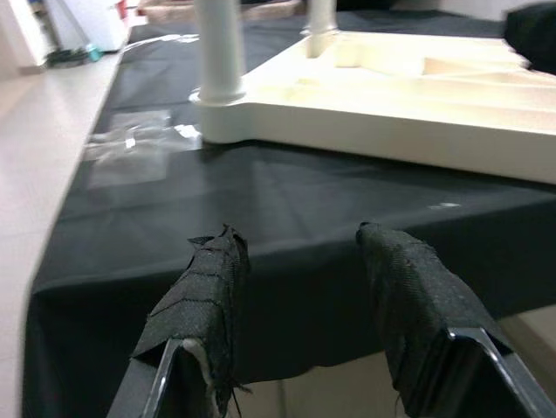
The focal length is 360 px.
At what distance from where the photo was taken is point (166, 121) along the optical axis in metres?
0.354

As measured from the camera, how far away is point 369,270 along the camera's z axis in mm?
94

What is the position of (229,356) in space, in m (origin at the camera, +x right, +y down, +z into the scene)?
(-0.010, 0.031, 0.073)

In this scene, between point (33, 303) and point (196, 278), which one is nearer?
point (196, 278)

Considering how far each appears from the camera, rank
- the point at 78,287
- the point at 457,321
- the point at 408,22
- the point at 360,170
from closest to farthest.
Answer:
the point at 457,321 < the point at 78,287 < the point at 360,170 < the point at 408,22

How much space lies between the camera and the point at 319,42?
0.534 metres

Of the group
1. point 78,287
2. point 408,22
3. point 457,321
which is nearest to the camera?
point 457,321

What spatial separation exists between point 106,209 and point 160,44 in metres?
0.524

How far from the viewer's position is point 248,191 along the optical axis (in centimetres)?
25.0

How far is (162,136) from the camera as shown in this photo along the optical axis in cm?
32.7

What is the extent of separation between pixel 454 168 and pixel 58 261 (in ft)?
0.893

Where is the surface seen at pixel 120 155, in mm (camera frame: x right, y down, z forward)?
(-132, -45, 298)

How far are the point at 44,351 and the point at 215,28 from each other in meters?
0.243

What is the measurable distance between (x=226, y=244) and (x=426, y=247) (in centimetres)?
4.7

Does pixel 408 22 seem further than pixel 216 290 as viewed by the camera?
Yes

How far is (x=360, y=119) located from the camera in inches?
10.90

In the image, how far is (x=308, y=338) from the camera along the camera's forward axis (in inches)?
8.76

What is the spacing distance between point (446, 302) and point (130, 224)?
0.199 meters

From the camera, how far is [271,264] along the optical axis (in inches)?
7.79

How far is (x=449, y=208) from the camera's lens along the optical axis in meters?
0.226

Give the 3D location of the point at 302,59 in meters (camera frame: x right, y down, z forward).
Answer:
(0.033, -0.203, 0.478)

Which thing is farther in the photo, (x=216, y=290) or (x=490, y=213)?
(x=490, y=213)

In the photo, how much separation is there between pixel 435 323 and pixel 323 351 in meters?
0.183
